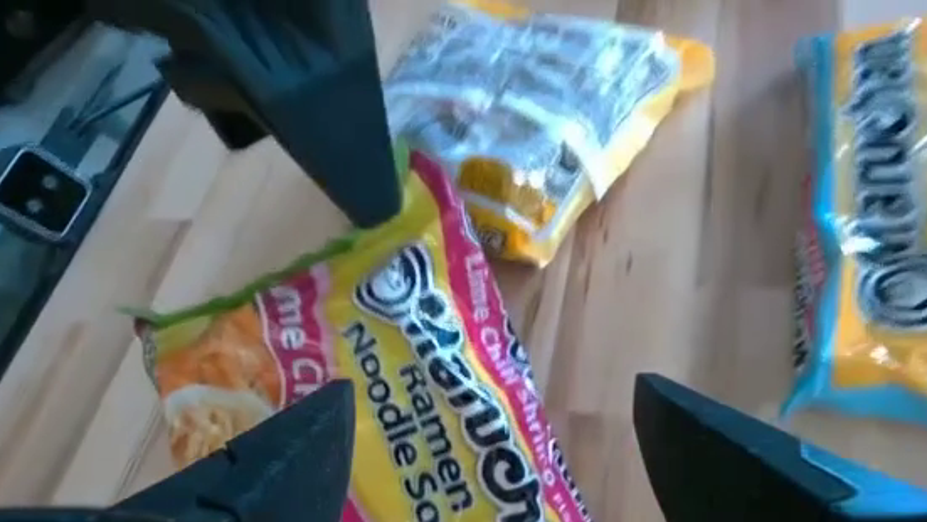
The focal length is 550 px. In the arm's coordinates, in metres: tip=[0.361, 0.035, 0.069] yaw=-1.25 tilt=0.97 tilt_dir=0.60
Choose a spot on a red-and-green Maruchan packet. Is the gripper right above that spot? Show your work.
Red-and-green Maruchan packet: at (438, 404)
Spot straight below the gripper: (528, 430)
Gap right in the picture ~ -0.019 m
Gap up in the picture ~ 0.005 m
Picture right, in the arm's axes = (cos(yaw), sin(yaw)) = (cos(-1.25), sin(-1.25)) = (0.315, -0.949)
Picture up, in the arm's axes = (-sin(yaw), cos(yaw)) = (0.949, 0.315)
Move = gap right * picture right + gap up * picture up = -0.019 * (0.315, -0.949) + 0.005 * (0.949, 0.315) = (-0.001, 0.020) m
Goal = tip + move = (0.361, 0.035) + (-0.001, 0.020) = (0.360, 0.055) m
Distance to move = sqrt((-0.001)**2 + 0.020**2) = 0.02002 m
Lined up (within 0.02 m)? 0.02002 >= 0.02, so no
